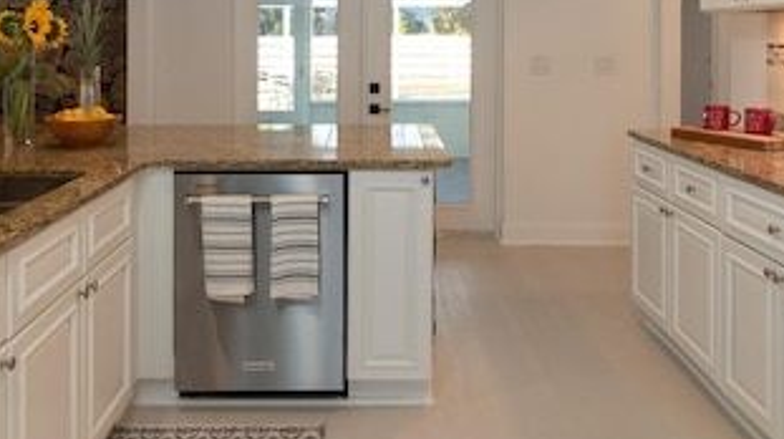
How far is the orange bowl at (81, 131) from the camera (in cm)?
369.3
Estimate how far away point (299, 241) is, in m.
3.453
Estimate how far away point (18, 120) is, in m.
3.604
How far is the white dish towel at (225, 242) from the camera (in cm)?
344.3
